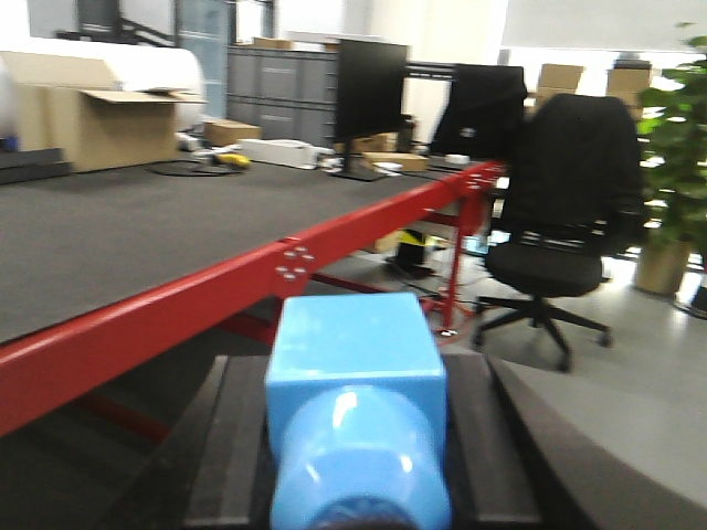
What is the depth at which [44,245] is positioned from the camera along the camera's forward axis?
3.195ft

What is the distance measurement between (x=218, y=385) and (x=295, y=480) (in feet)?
0.11

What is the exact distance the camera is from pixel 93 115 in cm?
152.8

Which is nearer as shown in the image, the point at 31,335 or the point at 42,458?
the point at 31,335

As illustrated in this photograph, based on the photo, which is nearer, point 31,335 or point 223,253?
point 31,335

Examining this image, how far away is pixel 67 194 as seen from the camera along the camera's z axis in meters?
1.31

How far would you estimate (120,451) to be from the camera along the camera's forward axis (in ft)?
7.29

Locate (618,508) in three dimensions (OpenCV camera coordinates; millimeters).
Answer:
(32, 32, 67)

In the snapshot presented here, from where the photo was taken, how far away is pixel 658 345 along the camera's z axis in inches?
138.40

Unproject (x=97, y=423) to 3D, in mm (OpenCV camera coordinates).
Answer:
(-1108, 770, 2395)

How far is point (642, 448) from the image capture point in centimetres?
249.5

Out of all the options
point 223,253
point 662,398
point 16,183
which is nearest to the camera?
point 223,253

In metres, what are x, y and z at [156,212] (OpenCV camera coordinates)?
(-0.441, -0.077, 1.232)

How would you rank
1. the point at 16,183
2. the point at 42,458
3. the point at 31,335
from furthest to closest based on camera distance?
1. the point at 42,458
2. the point at 16,183
3. the point at 31,335

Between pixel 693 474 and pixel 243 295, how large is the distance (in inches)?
90.87

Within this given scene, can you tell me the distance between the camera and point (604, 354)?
3.32 meters

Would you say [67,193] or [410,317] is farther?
[67,193]

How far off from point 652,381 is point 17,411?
3231 millimetres

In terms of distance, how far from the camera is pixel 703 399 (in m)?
2.89

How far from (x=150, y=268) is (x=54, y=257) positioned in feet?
0.55

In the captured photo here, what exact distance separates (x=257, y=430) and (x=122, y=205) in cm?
127.6

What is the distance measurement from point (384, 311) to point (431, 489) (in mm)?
40

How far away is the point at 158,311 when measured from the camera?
83.2cm
